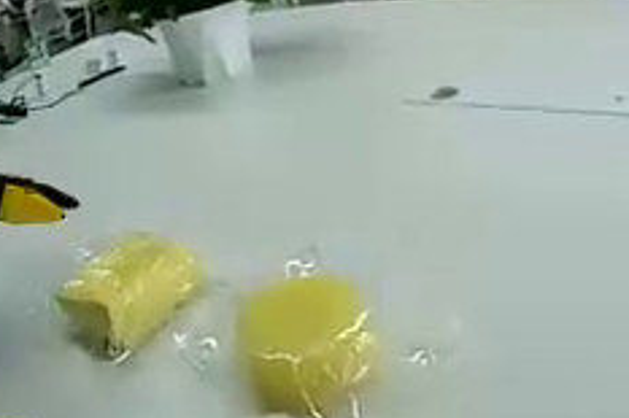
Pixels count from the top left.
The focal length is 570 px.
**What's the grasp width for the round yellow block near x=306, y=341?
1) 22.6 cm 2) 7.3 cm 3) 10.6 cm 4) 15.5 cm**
2

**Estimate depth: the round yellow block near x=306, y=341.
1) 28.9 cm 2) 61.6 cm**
1

